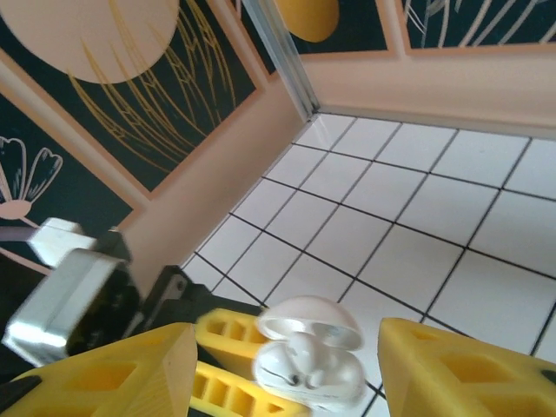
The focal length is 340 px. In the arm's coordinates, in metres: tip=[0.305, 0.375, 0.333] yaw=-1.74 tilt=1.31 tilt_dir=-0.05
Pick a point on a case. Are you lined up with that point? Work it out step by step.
Case: pixel (313, 372)
Going straight down, the gripper lands at: (356, 409)
Error right in the picture: about -0.010 m
Error up in the picture: about 0.010 m
Picture right, in the arm's axes = (cos(yaw), sin(yaw)) = (cos(-1.74), sin(-1.74)) = (-0.168, -0.986)
Picture up, in the arm's axes = (-sin(yaw), cos(yaw)) = (0.986, -0.168)
Move = error right * picture right + error up * picture up = -0.010 * (-0.168, -0.986) + 0.010 * (0.986, -0.168) = (0.012, 0.008) m
Goal = tip + move = (0.305, 0.375) + (0.012, 0.008) = (0.317, 0.383) m
Length of the move = sqrt(0.012^2 + 0.008^2) = 0.014 m
Lined up (within 0.02 m)? 0.014 < 0.02, so yes
